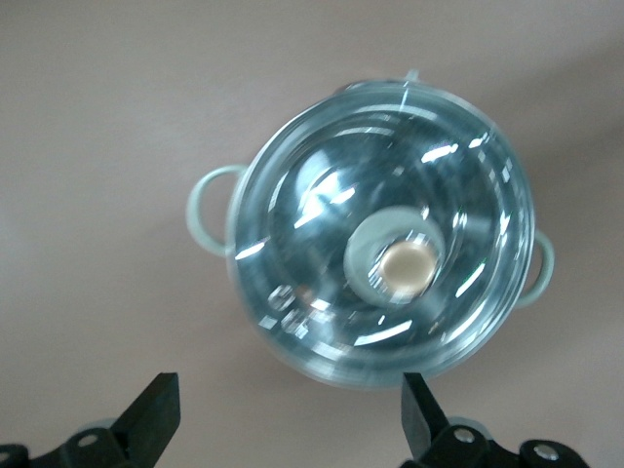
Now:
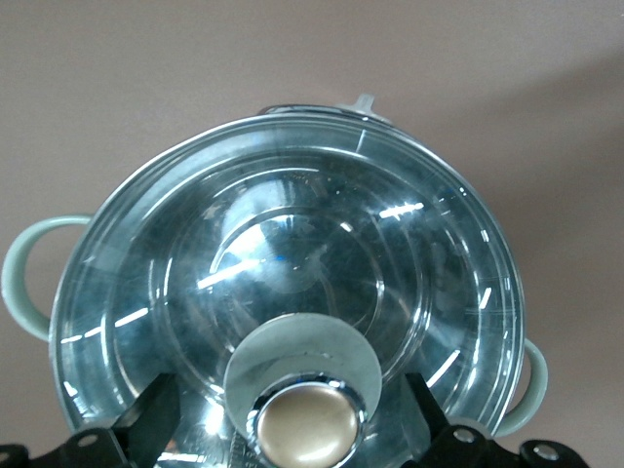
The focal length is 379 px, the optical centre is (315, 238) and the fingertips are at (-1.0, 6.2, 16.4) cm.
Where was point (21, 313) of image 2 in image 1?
[203, 238]
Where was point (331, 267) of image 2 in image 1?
[391, 199]
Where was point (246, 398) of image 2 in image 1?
[365, 259]
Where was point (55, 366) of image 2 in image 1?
[234, 274]
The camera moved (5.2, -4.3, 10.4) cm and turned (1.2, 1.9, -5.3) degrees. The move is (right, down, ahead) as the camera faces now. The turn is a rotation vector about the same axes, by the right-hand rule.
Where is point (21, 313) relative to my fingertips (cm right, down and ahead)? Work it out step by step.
Same point in image 1: (203, 238)
Lens distortion: small
Corrected for the turn = (203, 238) rotated by (-1.2, -1.9, 5.3) degrees = (189, 235)
Shift in x = 189 - 21 = 168 px
Pixels from centre = 189 - 315 = -126 px
Depth = (focal length * move right - pixels from centre * move ahead) / shift = (379 * 5.2 - (-126) * 10.4) / 168 = (1970.8 - (-1310.4)) / 168 = 3281.2 / 168 = 19.5 cm
Right of the camera ~ -15.3 cm
Down from the camera ~ 3.9 cm
From the fingertips = (right, down, depth) - fingertips = (-15.3, 3.9, 19.5) - (-1.0, 6.2, 16.4) = (-14.3, -2.3, 3.1) cm
Between the fingers? no
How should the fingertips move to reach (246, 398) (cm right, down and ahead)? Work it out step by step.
Same point in image 1: (365, 259)
Lens distortion: small
Corrected for the turn = (365, 259) rotated by (-1.2, -1.9, 5.3) degrees = (350, 271)
Shift in y = 271 - 398 = -127 px
Pixels from centre = 271 - 238 = 33 px
Depth = (focal length * move down - pixels from centre * move ahead) / shift = (379 * (-4.3) - 33 * 10.4) / (-127) = (-1629.7 - 343.2) / (-127) = -1972.9 / (-127) = 15.5 cm
Right of the camera = (x - centre x) * depth / focal length = (246 - 315) * 15.5 / 379 = -2.8 cm
Down from the camera = (y - centre y) * depth / focal length = (398 - 238) * 15.5 / 379 = 6.5 cm
From the fingertips = (right, down, depth) - fingertips = (-2.8, 6.5, 15.5) - (-1.0, 6.2, 16.4) = (-1.8, 0.3, -0.9) cm
Between the fingers? yes
